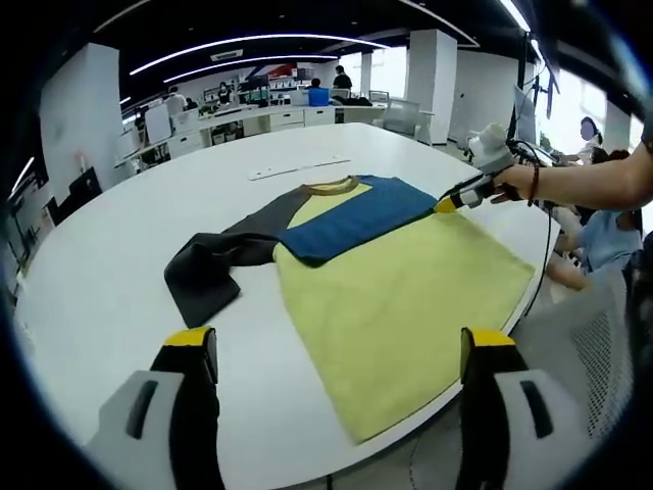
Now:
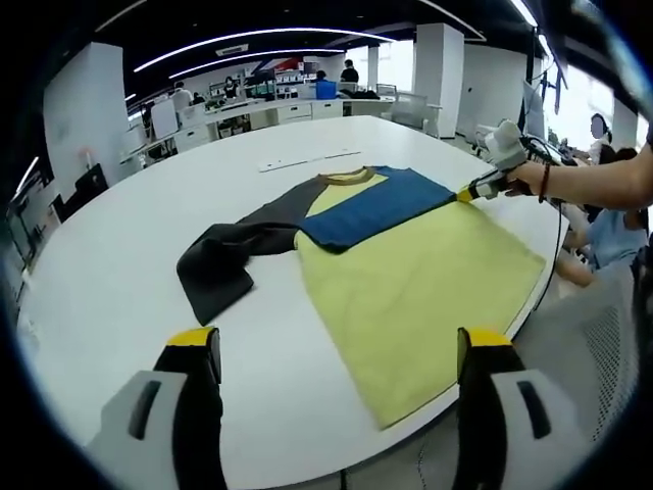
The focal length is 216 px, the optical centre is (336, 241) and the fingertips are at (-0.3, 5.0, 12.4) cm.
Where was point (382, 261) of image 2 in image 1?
[361, 274]
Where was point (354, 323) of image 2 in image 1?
[334, 335]
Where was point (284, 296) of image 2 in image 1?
[265, 306]
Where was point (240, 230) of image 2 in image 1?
[223, 240]
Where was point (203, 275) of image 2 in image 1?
[192, 280]
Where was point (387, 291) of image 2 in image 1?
[366, 304]
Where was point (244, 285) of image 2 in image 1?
[231, 292]
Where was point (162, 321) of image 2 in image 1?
[152, 326]
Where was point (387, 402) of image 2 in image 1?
[363, 418]
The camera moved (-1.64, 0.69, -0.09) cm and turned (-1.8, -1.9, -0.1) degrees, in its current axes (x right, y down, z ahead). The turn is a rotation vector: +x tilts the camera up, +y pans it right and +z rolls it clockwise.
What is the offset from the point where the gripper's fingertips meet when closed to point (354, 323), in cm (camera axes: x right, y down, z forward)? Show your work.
Match in image 1: (334, 335)
Lens distortion: too large to triangulate
Estimated depth: about 21.3 cm
Right of the camera: about 1.9 cm
Down from the camera: about 8.5 cm
Offset = (right, down, depth) - fingertips = (1.9, 8.5, 21.3) - (-0.3, 5.0, 12.4) = (2.2, 3.5, 8.9) cm
Between the fingers? no
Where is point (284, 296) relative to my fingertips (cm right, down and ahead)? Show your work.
Match in image 1: (265, 306)
Lens distortion: too large to triangulate
Estimated depth: about 23.9 cm
Right of the camera: about -6.0 cm
Down from the camera: about 6.4 cm
Offset = (right, down, depth) - fingertips = (-6.0, 6.4, 23.9) - (-0.3, 5.0, 12.4) = (-5.7, 1.4, 11.5) cm
Between the fingers? no
